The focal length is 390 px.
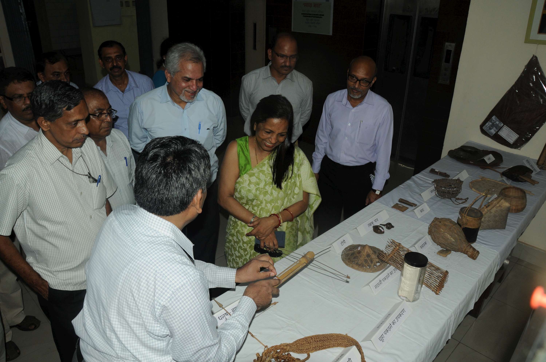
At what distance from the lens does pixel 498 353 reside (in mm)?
2609

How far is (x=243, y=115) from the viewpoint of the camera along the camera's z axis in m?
3.86

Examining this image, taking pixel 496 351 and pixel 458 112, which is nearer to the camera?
pixel 496 351

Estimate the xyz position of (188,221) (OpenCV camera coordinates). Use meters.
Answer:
(-0.28, 0.14, 1.29)

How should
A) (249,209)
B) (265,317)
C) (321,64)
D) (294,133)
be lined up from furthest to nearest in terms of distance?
(321,64) > (294,133) > (249,209) > (265,317)

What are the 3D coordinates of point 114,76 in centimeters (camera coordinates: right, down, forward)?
(-139, -91, 337)

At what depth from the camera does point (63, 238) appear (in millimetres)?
1857

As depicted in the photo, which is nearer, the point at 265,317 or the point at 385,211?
the point at 265,317

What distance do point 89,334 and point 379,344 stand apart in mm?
1088

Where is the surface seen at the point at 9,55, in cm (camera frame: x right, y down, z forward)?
(-309, -147, 452)

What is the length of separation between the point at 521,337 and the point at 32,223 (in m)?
1.98

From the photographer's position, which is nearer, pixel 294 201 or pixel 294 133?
pixel 294 201

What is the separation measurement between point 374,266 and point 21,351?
7.87 feet

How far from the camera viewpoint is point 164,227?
1194 mm

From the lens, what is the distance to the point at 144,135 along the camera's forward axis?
2768 mm

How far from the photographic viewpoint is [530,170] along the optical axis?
309cm

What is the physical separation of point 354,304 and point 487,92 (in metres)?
2.74

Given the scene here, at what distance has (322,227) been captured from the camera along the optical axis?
3.34m

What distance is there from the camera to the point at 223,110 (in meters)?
2.98

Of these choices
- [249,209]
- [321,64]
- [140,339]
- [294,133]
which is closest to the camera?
[140,339]

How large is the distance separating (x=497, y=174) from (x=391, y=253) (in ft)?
5.58

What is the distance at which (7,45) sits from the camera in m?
4.48

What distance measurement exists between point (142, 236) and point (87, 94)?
151 cm
